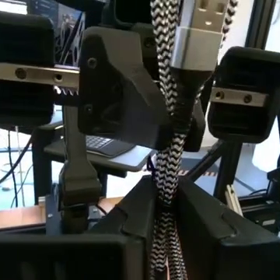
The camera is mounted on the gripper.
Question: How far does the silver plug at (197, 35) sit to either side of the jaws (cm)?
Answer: Right 0.8 cm

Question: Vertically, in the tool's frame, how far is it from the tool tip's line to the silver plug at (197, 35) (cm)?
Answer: Up 6.0 cm

